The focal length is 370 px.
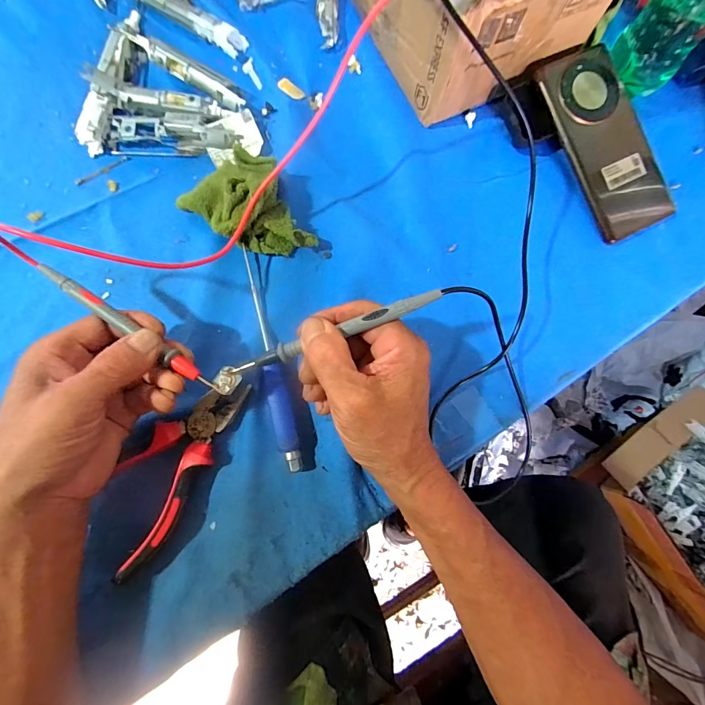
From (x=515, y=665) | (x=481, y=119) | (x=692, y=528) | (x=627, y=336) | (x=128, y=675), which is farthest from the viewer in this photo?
(x=692, y=528)

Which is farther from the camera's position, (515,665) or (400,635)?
(400,635)

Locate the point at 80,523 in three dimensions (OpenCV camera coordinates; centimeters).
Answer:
(-17.5, 10.9, 23.6)

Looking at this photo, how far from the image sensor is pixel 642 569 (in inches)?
32.43

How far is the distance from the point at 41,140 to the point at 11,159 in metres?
0.031

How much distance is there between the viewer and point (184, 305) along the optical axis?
1.024 ft

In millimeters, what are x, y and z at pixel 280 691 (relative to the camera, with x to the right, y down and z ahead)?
(-72, 336, 367)

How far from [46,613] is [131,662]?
8.0cm

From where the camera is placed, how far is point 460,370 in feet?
1.018

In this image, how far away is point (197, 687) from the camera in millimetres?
670

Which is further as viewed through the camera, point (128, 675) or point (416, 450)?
point (128, 675)

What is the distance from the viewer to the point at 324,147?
34.3 centimetres

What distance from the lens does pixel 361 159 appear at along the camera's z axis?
1.135ft

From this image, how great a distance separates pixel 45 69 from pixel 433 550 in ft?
1.778

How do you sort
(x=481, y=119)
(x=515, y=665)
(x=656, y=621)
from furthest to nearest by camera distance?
(x=656, y=621)
(x=481, y=119)
(x=515, y=665)

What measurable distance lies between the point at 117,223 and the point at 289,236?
15.5 centimetres

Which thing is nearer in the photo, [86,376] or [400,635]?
[86,376]

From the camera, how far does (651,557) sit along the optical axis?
72.6cm

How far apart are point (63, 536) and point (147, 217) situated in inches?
9.94

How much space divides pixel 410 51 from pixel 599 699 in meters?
0.478

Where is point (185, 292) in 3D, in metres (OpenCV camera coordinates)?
(-0.143, -0.052, 0.316)

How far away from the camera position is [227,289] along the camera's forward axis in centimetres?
31.6

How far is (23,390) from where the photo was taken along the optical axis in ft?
0.703
